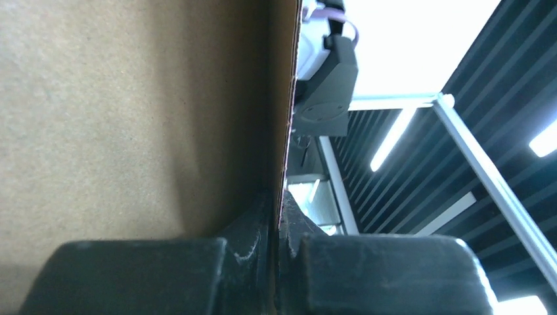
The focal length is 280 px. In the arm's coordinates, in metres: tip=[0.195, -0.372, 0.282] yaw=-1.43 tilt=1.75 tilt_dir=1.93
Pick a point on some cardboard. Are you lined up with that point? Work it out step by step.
Cardboard: at (148, 82)
Where the gripper would land if lowered straight down: (221, 200)
Error right in the image ≈ -0.020 m
Error up in the image ≈ -0.057 m, ignoring height (the point only appears above the landing spot because of the viewpoint)
Image right, in the arm's axes = (cos(yaw), sin(yaw)) = (cos(-1.43), sin(-1.43)) = (0.140, -0.990)
Image up, in the arm's axes = (-sin(yaw), cos(yaw)) = (0.990, 0.140)
Move = error right * image right + error up * image up = -0.020 * (0.140, -0.990) + (-0.057) * (0.990, 0.140) = (-0.059, 0.012) m
Target = tip + move = (0.195, -0.372) + (-0.059, 0.012) = (0.136, -0.360) m
Distance to move = sqrt((-0.059)^2 + 0.012^2) = 0.060 m
Lined up (within 0.02 m)? 0.060 >= 0.02, so no
